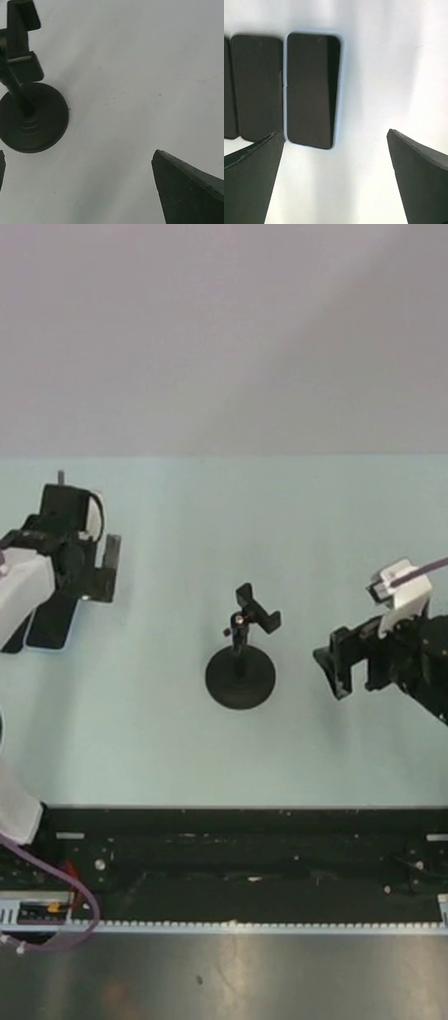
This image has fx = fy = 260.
fingers to the bare phone stand at x=26, y=108 how far
[meters] Round it.
0.23 m.
